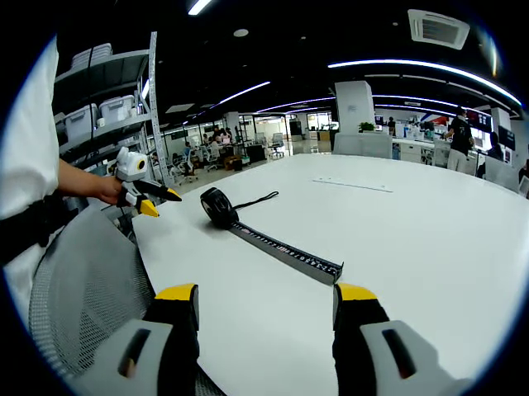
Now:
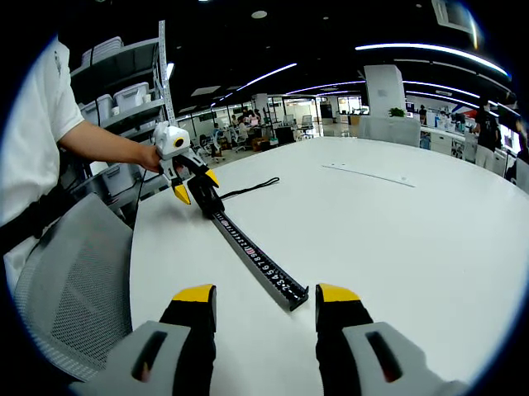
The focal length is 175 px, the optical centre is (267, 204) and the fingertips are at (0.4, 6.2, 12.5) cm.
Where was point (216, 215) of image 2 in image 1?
[234, 225]
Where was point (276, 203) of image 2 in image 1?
[280, 214]
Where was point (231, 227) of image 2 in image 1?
[254, 233]
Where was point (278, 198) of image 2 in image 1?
[280, 210]
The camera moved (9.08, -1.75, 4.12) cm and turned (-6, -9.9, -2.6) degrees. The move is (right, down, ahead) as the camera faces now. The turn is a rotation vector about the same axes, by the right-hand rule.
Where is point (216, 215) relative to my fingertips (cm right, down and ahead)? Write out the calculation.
In image 1: (234, 225)
Lens distortion: small
With the camera's turn undone = (234, 225) rotated by (6, 9.9, 2.6) degrees = (264, 206)
Shift in x = 264 − 216 = 48 px
Pixels from centre = 264 − 267 = -3 px
Depth = (focal length × move right − pixels from centre × move ahead) / shift = (175 × 9.08 − (-3) × 4.12) / 48 = (1589 − (-12.36)) / 48 = 1601.36 / 48 = 33.4 cm
Right of the camera ≈ -10.0 cm
Down from the camera ≈ 2.2 cm
From the fingertips = (right, down, depth) − fingertips = (-10.0, 2.2, 33.4) − (0.4, 6.2, 12.5) = (-10.4, -4.0, 20.9) cm
Between the fingers? no
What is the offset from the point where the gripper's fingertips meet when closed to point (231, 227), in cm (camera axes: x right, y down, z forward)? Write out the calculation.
In image 1: (254, 233)
Lens distortion: small
With the camera's turn undone = (254, 233) rotated by (6, 9.9, 2.6) degrees = (283, 214)
Shift in x = 283 − 231 = 52 px
Pixels from centre = 283 − 267 = 16 px
Depth = (focal length × move right − pixels from centre × move ahead) / shift = (175 × 9.08 − 16 × 4.12) / 52 = (1589 − 65.92) / 52 = 1523.08 / 52 = 29.3 cm
Right of the camera ≈ -6.2 cm
Down from the camera ≈ 3.9 cm
From the fingertips = (right, down, depth) − fingertips = (-6.2, 3.9, 29.3) − (0.4, 6.2, 12.5) = (-6.6, -2.3, 16.8) cm
Between the fingers? no
